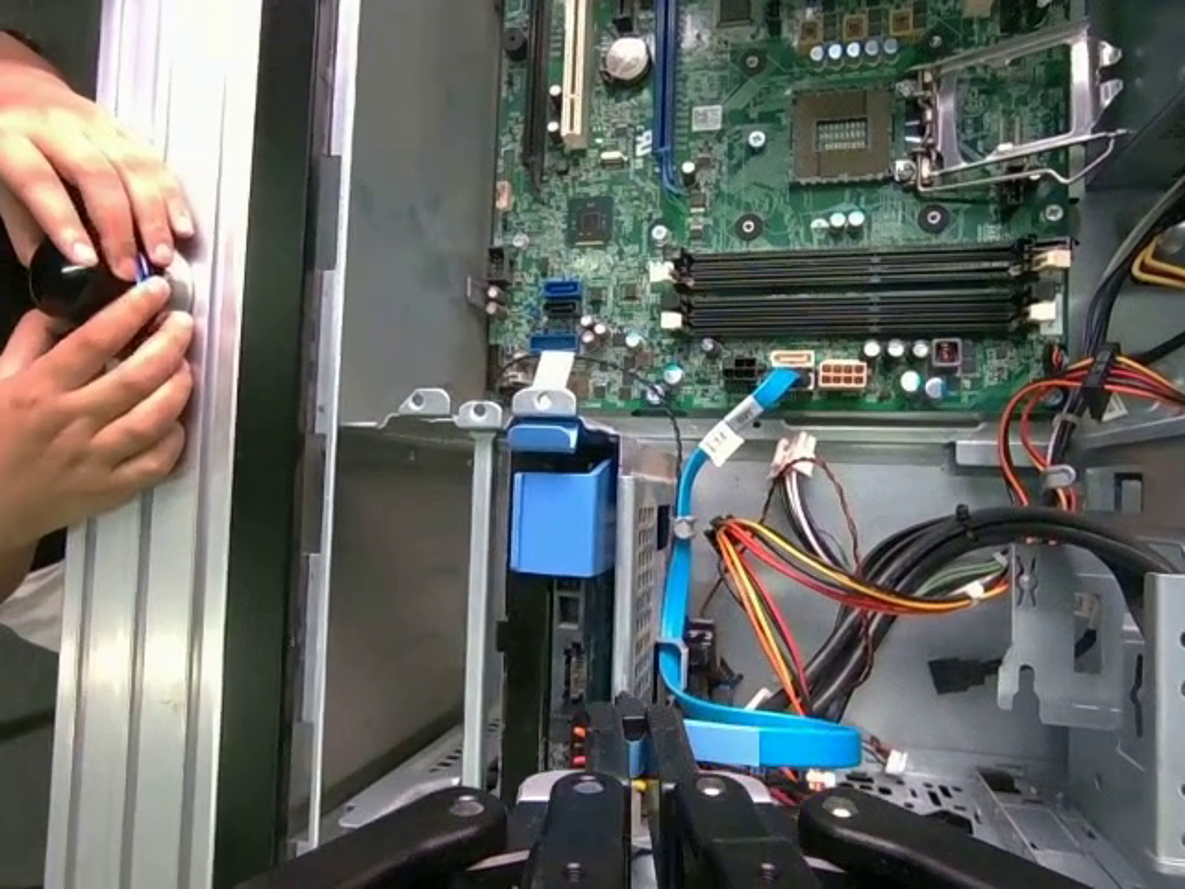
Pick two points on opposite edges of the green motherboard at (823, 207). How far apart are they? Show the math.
Actual size ≈ 24.1 cm
Edges: (495, 207), (1071, 207)
Apparent size = 1071 - 495 = 576 px
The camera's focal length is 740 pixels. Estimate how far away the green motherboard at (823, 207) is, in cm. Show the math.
Distance from the camera = focal length × actual size / apparent size = 740 × 24.1 / 576 = 31.0 cm
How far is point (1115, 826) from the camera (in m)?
0.240
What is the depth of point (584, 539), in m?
0.186
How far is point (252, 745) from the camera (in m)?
0.188
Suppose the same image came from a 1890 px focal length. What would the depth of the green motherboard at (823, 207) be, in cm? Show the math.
Distance from the camera = focal length × actual size / apparent size = 1890 × 24.1 / 576 = 79.1 cm
